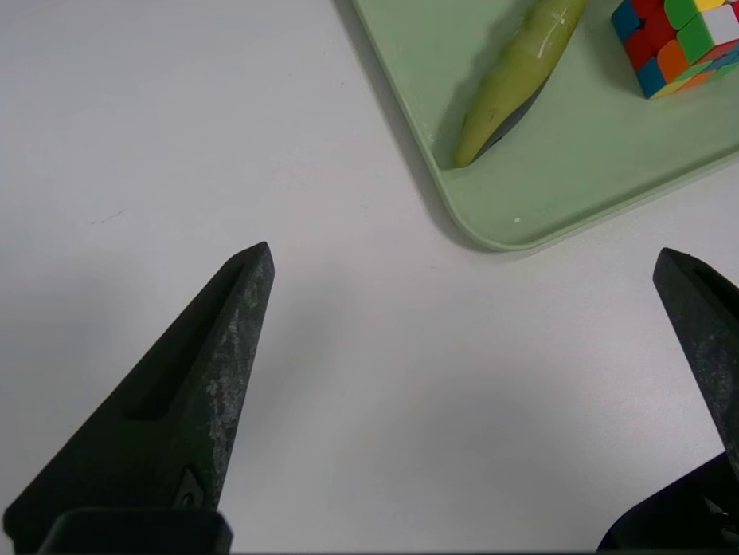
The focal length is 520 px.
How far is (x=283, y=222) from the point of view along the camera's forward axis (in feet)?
0.845

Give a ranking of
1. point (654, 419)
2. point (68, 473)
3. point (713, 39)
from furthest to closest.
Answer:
point (654, 419), point (713, 39), point (68, 473)

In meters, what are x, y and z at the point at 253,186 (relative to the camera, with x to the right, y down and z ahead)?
(-0.056, -0.045, 0.259)

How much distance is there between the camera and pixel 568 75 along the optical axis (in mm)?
277

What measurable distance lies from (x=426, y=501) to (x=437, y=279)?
108 millimetres

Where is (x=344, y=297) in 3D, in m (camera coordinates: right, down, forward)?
(-0.011, 0.010, 0.254)

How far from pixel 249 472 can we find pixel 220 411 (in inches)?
6.39

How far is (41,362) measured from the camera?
24.1 centimetres

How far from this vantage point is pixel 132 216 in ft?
0.831

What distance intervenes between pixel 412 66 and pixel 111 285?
0.183 metres

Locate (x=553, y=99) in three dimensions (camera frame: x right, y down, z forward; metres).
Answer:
(0.102, -0.098, 0.274)

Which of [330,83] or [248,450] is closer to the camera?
[248,450]

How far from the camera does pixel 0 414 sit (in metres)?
0.237

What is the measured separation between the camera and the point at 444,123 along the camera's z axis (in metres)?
0.267

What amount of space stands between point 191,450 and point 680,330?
0.329 feet

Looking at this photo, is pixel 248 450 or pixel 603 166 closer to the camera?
pixel 248 450

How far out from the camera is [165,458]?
73 mm

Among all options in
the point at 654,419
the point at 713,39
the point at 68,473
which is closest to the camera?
the point at 68,473

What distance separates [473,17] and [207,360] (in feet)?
0.851

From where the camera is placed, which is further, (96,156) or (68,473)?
(96,156)

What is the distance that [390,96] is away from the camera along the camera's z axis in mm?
271

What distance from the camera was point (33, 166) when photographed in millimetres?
254

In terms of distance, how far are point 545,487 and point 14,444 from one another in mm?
242
